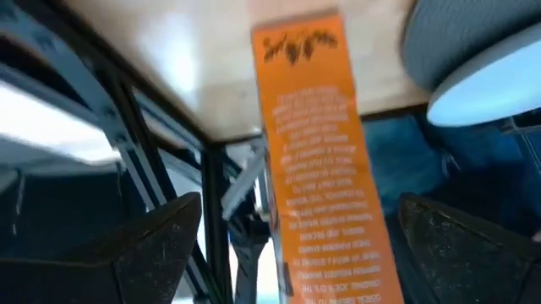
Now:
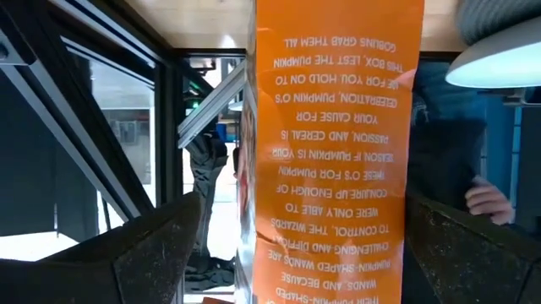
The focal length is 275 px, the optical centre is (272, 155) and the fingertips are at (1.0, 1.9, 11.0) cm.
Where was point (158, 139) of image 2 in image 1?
[206, 217]
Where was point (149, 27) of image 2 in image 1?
[197, 127]
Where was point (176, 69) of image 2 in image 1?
[216, 156]
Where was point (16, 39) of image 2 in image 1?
[130, 130]
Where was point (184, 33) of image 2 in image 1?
[220, 126]
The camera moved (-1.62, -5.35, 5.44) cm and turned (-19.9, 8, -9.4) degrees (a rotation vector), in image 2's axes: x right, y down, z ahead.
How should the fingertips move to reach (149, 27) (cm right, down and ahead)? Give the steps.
Same point in image 1: (197, 127)
Lens distortion: small
With the camera's turn undone = (197, 127) rotated by (19.9, -8, 9.4) degrees = (157, 0)
Disparity in y = 0 - 27 = -27 px
Pixels from centre = 0 - 155 = -155 px
Depth = (focal length * move down - pixels from centre * move ahead) / disparity = (275 * (-5.35) - (-155) * 5.44) / (-27) = (-1471.25 - (-843.2)) / (-27) = -628.05 / (-27) = 23.3 cm
Right of the camera: about -10.6 cm
Down from the camera: about -10.9 cm
From the fingertips = (right, down, depth) - fingertips = (-10.6, -10.9, 23.3) - (1.0, 1.9, 11.0) = (-11.6, -12.8, 12.3) cm
Between the fingers? no
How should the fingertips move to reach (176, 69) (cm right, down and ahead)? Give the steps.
Same point in image 1: (216, 156)
Lens distortion: small
With the camera's turn undone = (216, 156) rotated by (19.9, -8, 9.4) degrees = (178, 41)
Disparity in y = 41 - 69 = -28 px
Pixels from centre = 41 - 155 = -114 px
Depth = (focal length * move down - pixels from centre * move ahead) / disparity = (275 * (-5.35) - (-114) * 5.44) / (-28) = (-1471.25 - (-620.16)) / (-28) = -851.09 / (-28) = 30.4 cm
Right of the camera: about -10.8 cm
Down from the camera: about -9.5 cm
From the fingertips = (right, down, depth) - fingertips = (-10.8, -9.5, 30.4) - (1.0, 1.9, 11.0) = (-11.8, -11.4, 19.4) cm
Between the fingers? no
